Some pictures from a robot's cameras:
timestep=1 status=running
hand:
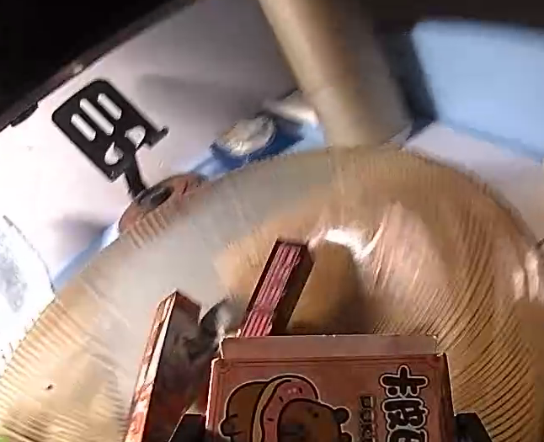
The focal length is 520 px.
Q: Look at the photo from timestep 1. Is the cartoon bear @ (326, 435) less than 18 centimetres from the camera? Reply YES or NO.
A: YES
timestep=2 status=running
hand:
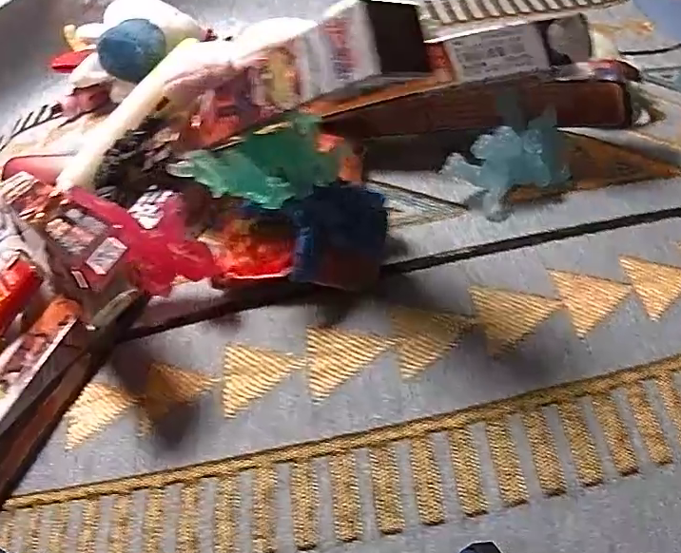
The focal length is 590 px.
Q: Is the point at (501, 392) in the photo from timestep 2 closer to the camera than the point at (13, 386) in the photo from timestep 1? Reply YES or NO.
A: YES
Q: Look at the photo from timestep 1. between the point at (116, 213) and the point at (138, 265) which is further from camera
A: the point at (116, 213)
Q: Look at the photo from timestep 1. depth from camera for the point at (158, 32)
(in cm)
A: 46.7 centimetres
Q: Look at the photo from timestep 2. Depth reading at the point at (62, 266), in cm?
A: 17.1 centimetres
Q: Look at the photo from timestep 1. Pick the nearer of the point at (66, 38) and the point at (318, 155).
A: the point at (318, 155)
